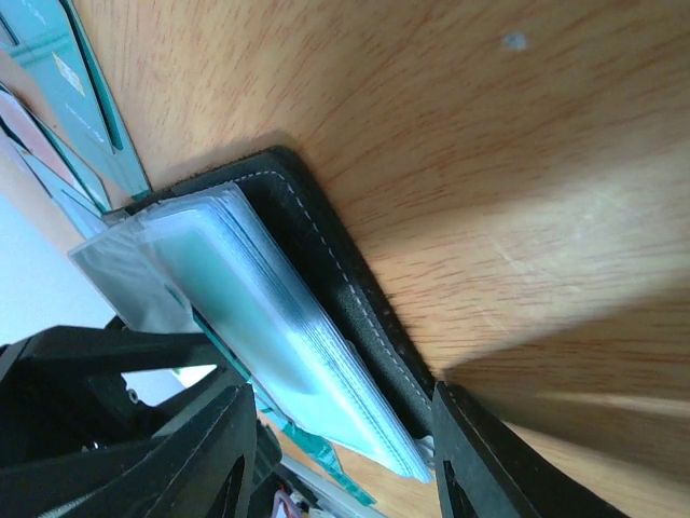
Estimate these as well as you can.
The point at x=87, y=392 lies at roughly 15.0 cm from the camera.
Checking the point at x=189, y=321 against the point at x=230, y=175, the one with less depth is the point at x=230, y=175.
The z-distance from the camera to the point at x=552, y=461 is 8.7 cm.
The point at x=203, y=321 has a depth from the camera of 14.0 cm.
